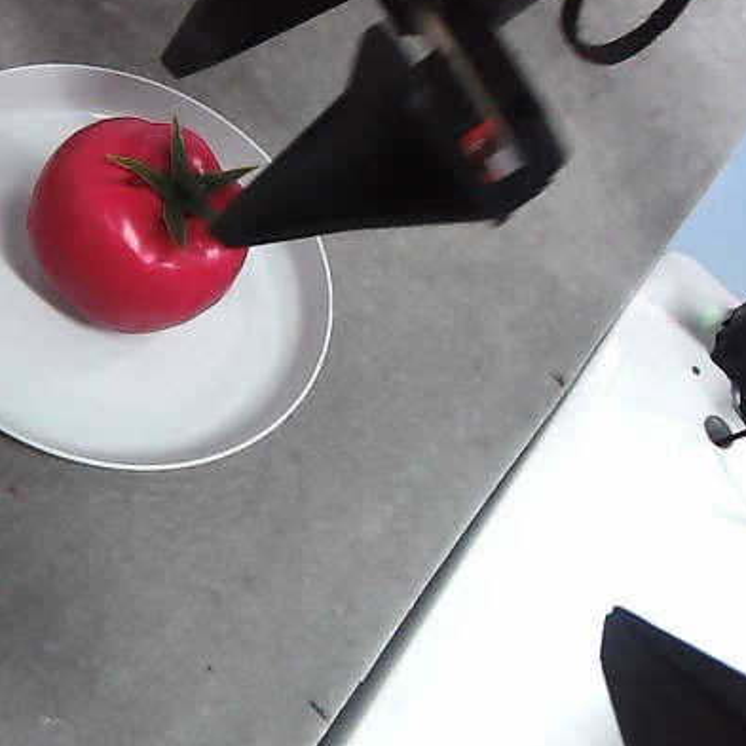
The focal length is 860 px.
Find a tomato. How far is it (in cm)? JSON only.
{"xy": [130, 190], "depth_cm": 31.0}
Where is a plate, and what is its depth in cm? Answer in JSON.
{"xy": [181, 397], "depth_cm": 35.4}
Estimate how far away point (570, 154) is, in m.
0.53
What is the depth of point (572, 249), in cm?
49.4
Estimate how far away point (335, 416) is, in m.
0.39
